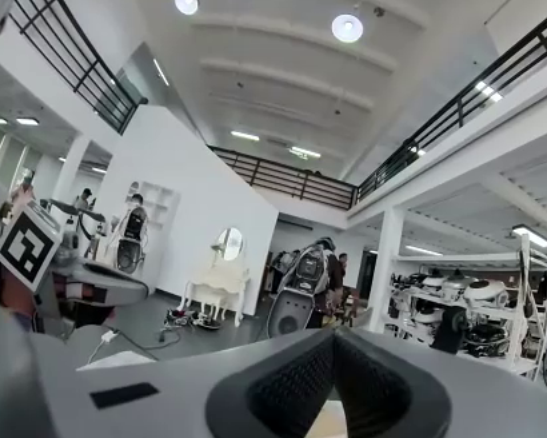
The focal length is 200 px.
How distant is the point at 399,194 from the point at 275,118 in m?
6.02

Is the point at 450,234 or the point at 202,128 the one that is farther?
the point at 202,128

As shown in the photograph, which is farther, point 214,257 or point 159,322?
point 214,257

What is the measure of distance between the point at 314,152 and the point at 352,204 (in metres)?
3.80

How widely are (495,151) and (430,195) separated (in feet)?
3.42

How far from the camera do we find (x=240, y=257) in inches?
144.36

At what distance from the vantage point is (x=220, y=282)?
10.798 feet

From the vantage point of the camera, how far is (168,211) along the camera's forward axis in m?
3.72

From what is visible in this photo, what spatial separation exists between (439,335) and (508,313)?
54.1 centimetres

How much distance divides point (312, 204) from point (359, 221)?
1446 mm

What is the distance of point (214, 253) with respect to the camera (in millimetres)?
3666

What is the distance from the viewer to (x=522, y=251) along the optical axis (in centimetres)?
65.3

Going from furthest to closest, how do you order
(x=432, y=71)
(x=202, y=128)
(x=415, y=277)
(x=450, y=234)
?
(x=202, y=128), (x=450, y=234), (x=432, y=71), (x=415, y=277)

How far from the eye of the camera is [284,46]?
4510 mm

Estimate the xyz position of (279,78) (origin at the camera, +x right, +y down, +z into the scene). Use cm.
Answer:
(-3.4, -406.5, 535.7)

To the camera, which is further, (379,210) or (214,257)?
(214,257)

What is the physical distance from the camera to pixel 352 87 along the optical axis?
4.91 meters

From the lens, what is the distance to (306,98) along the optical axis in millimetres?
5848

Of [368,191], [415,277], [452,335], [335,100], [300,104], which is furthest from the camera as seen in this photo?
[300,104]

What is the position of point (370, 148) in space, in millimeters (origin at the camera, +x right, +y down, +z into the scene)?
(2700, -2100, 5251)

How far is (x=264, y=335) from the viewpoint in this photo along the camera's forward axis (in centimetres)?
288.7

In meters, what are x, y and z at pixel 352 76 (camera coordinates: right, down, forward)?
(1.903, -3.928, 4.597)

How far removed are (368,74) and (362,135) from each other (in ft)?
6.39
